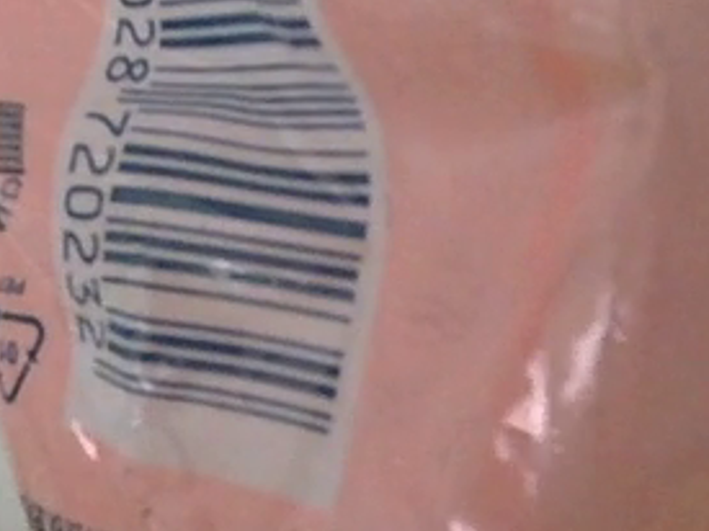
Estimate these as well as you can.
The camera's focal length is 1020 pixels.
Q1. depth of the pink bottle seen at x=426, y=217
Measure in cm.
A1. Roughly 5.6 centimeters from the viewpoint.

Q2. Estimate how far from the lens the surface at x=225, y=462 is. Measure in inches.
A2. Depth: 2.2 inches.

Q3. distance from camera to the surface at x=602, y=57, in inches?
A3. Close to 2.1 inches.

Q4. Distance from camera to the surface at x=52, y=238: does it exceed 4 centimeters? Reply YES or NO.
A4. YES

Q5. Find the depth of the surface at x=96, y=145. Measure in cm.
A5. About 6.4 centimeters.

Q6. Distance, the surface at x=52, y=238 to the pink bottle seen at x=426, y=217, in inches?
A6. Straight line: 1.0 inches.

